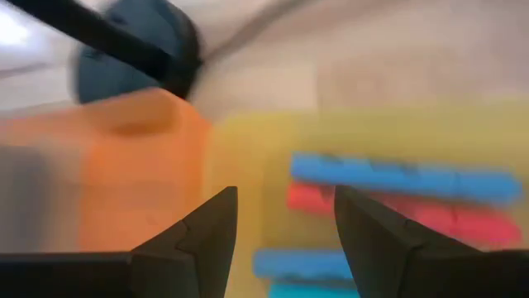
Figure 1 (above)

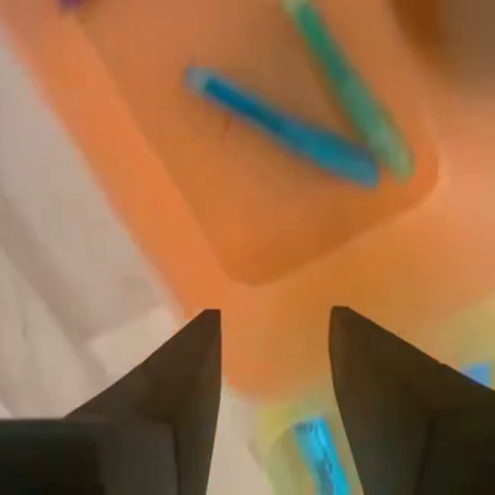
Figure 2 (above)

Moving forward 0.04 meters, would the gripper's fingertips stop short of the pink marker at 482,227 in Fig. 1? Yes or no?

No

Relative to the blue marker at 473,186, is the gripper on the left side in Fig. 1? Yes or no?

Yes

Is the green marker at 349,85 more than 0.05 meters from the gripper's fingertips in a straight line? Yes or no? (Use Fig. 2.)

Yes

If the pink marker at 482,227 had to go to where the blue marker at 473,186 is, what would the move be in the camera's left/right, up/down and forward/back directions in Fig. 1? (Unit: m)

0.002 left, 0.021 up and 0.004 forward

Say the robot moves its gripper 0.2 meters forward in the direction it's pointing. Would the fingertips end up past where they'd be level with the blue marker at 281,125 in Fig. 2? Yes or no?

Yes

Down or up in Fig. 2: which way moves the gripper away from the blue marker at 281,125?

down

